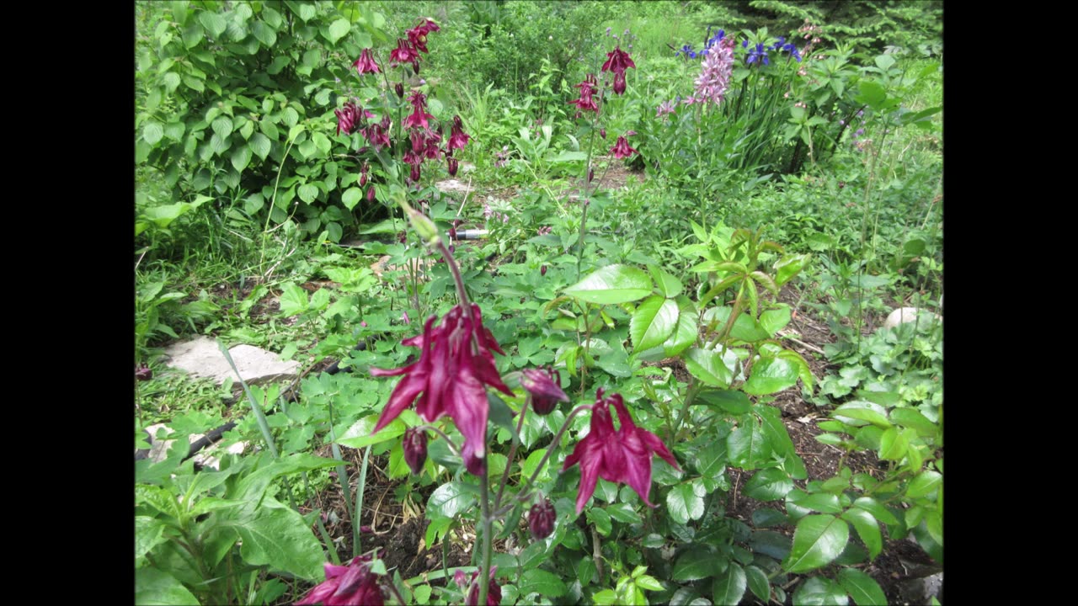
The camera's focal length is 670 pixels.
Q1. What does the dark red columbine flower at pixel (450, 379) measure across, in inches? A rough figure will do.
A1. About 2 in, judging by the image.

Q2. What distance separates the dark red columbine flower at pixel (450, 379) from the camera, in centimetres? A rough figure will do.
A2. 25 cm or so.

